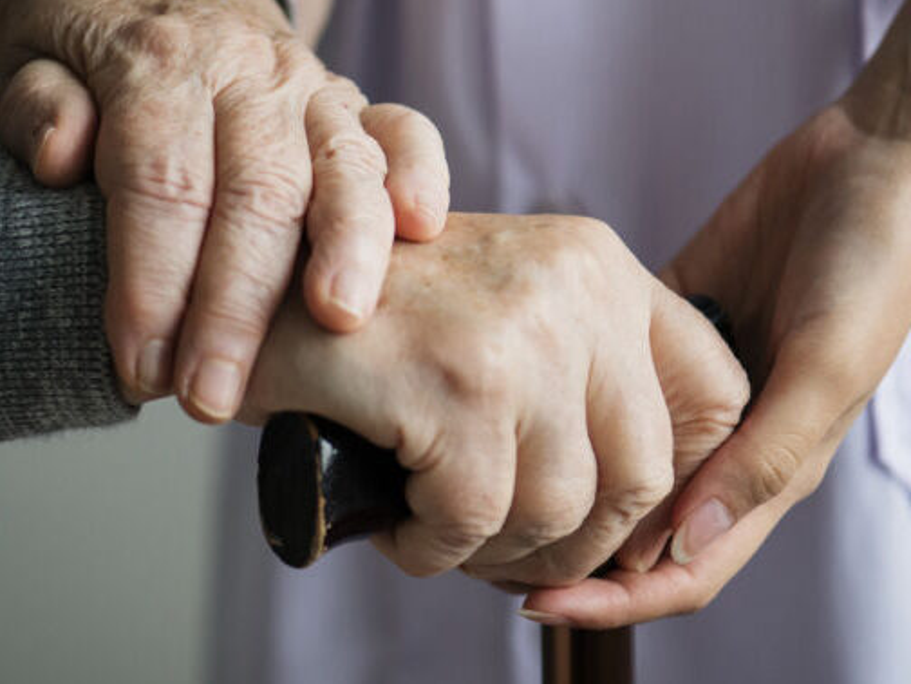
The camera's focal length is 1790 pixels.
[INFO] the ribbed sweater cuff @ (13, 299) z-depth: 48.9 centimetres
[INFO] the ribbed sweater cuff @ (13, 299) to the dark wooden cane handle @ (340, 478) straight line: 10.8 centimetres
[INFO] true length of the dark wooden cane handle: 12.6 centimetres
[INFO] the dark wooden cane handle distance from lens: 44.7 centimetres
